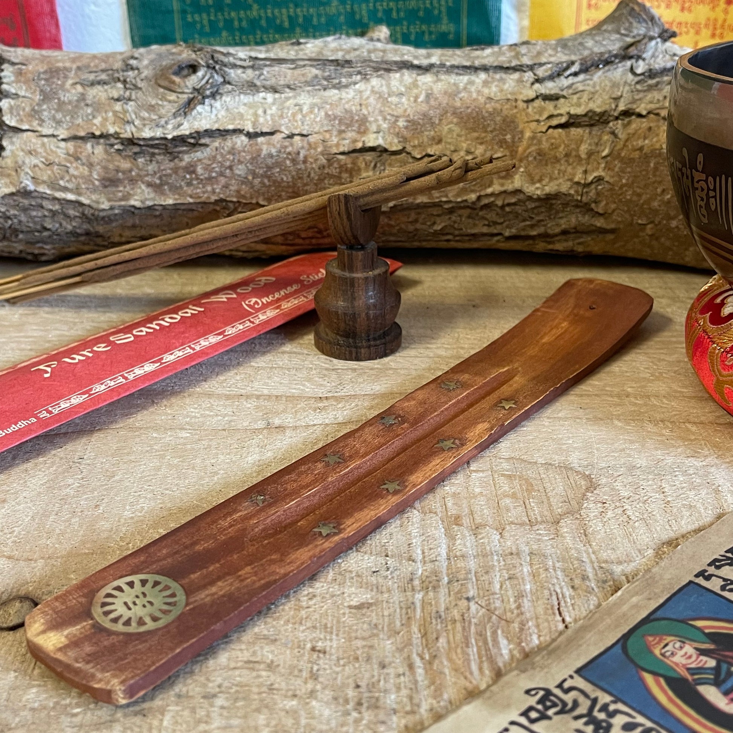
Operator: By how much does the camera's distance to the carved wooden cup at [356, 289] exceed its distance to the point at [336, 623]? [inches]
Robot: 4.0 in
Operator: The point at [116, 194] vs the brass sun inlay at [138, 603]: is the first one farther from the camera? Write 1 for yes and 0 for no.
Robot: 1
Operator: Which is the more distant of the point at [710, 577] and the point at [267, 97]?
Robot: the point at [267, 97]
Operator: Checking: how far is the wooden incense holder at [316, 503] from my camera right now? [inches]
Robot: 12.8 in
